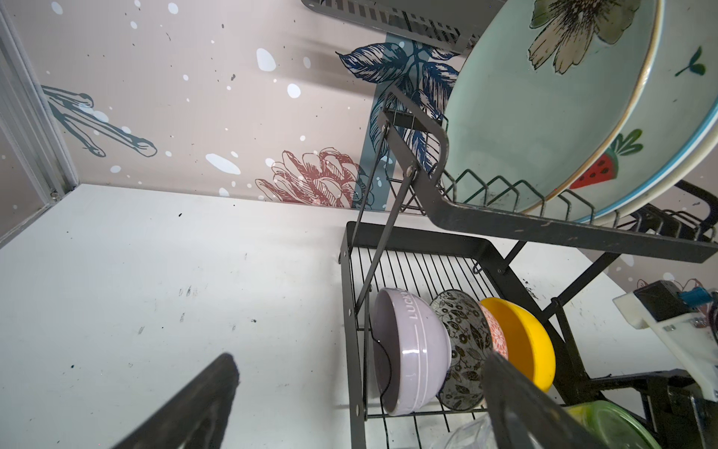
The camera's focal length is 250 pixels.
Checking alignment with the yellow bowl at pixel (x=532, y=356): does the arm go left or right? Use a full sentence.
Answer:
To reach the yellow bowl at pixel (x=532, y=356), the hand has to go right.
What's the approach-axis offset to the yellow bowl at pixel (x=532, y=356) from the fingertips? Measure in inches. Use a full sentence.
Answer:
To be level with the yellow bowl at pixel (x=532, y=356), the gripper must still advance 4 inches.
Operator check: the dish rack at pixel (x=425, y=262) left or right of TCP? Use a full sentence.
Answer:
From the hand's current position, the dish rack at pixel (x=425, y=262) is to the right.
What depth does the camera see the dish rack at pixel (x=425, y=262) at? Measure in inches. Use a full sentence.
Answer:
In this image, the depth of the dish rack at pixel (x=425, y=262) is roughly 19 inches.
